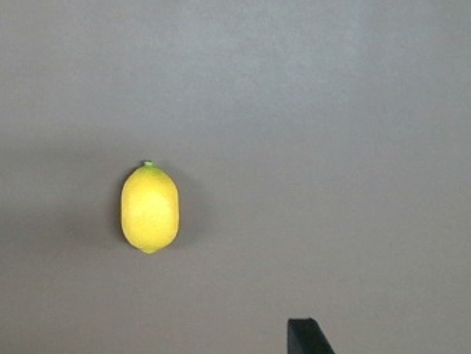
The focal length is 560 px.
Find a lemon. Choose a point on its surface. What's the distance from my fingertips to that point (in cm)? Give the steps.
Where the fingertips would meet: pixel (125, 327), depth: about 16.4 cm
Lemon: pixel (151, 191), depth: about 55.1 cm
Ahead = object depth - fingertip depth = 55.1 - 16.4 = 38.7 cm
Right of the fingertips: about -0.1 cm
Down from the fingertips: about 0.5 cm
Straight-line distance = sqrt(ahead^2 + right^2 + down^2) = sqrt(38.7^2 + (-0.1)^2 + 0.5^2) = 38.7 cm
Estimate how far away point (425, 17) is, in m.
0.59
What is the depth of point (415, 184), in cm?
60.5
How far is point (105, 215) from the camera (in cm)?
60.5
